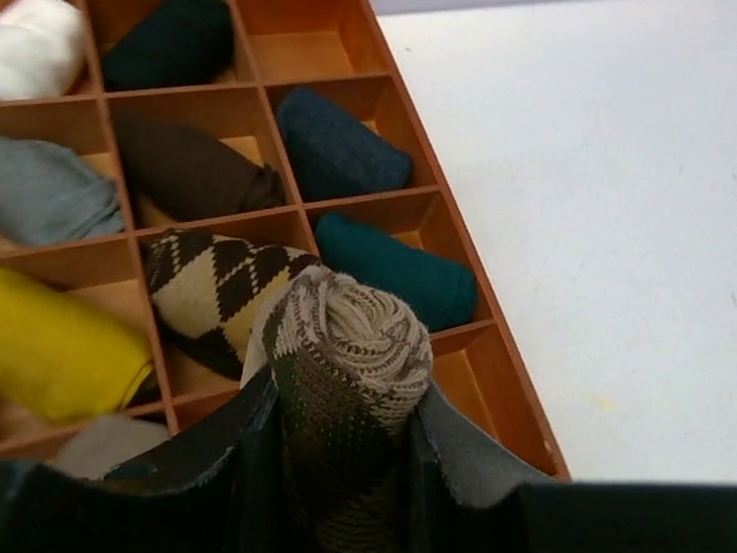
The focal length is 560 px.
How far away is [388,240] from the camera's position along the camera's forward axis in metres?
0.290

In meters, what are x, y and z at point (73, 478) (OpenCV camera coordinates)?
(-0.020, 0.014, 0.037)

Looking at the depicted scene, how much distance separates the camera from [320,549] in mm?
113

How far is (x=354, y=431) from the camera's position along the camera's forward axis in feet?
0.343

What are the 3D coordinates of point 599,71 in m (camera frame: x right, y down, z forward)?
(0.196, -0.172, 0.473)

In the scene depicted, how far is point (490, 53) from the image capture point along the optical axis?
45.0 centimetres

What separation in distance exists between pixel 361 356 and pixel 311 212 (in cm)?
18.8

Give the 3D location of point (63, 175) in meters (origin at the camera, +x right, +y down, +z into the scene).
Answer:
(-0.150, -0.049, 0.275)

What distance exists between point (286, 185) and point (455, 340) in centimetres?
12.0

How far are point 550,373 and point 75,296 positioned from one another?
0.270 metres

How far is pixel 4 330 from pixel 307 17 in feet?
0.905

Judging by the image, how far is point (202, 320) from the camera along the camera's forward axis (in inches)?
9.91

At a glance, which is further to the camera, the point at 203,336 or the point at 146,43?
the point at 146,43

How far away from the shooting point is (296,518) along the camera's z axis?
4.45 inches

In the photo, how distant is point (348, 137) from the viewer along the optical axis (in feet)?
1.031

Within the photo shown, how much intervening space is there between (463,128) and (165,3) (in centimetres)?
20.9

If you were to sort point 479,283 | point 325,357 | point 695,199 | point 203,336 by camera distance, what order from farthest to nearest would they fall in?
point 695,199 > point 479,283 > point 203,336 > point 325,357

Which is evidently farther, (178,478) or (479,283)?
(479,283)

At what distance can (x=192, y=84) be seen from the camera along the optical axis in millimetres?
324

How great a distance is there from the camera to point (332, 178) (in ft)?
1.027

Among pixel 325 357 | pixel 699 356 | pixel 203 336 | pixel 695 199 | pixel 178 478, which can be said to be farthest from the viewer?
pixel 695 199

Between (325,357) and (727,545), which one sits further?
(325,357)

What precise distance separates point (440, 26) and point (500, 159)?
5.09 inches
